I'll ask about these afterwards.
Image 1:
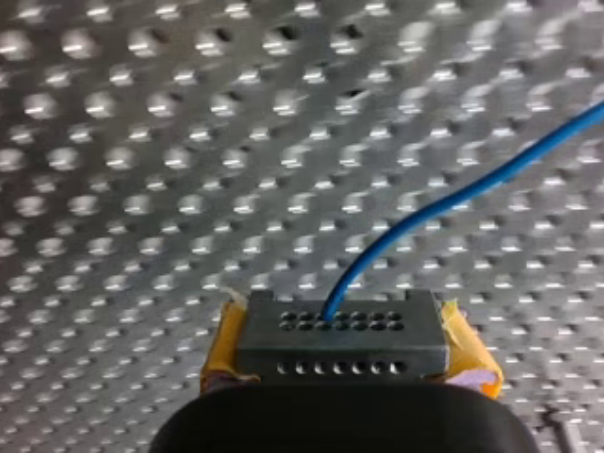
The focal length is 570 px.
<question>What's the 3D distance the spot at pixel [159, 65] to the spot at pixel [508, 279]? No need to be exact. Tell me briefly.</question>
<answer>Roughly 15 cm in a straight line.</answer>
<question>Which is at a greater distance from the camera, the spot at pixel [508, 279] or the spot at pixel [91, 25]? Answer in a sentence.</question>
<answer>The farther one is the spot at pixel [508, 279].</answer>
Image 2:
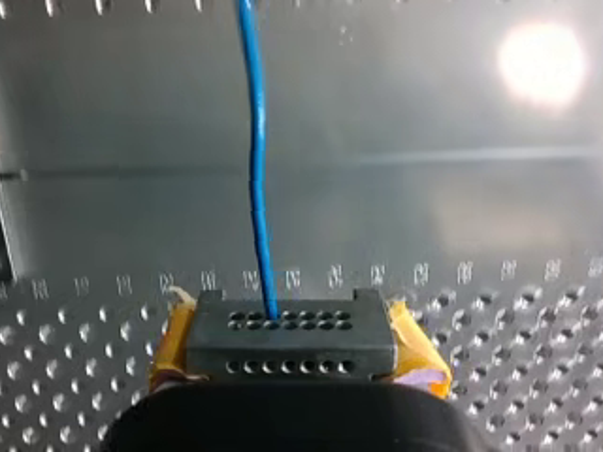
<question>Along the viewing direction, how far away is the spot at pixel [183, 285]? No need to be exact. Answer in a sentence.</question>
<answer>I'd say 27 cm.</answer>
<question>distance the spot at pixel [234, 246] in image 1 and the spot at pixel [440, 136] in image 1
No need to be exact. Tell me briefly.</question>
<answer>Around 9 cm, point to point.</answer>
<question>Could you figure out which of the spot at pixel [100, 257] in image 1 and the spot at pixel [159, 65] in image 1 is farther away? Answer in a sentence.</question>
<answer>My answer is the spot at pixel [100, 257] in image 1.</answer>
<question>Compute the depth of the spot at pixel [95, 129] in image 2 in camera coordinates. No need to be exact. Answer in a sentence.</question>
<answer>The camera is 24 cm from the spot at pixel [95, 129] in image 2.</answer>
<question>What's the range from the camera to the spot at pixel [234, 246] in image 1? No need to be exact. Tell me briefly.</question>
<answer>Maybe 22 cm.</answer>
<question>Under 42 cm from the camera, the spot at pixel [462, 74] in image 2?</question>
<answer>yes</answer>
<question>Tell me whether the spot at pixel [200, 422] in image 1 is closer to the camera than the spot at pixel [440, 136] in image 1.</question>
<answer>yes</answer>
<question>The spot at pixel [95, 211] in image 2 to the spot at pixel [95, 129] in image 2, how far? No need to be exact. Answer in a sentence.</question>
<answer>It comes to 4 cm.</answer>
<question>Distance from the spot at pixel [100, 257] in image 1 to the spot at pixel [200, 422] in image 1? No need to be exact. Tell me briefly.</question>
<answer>Straight line: 17 cm.</answer>
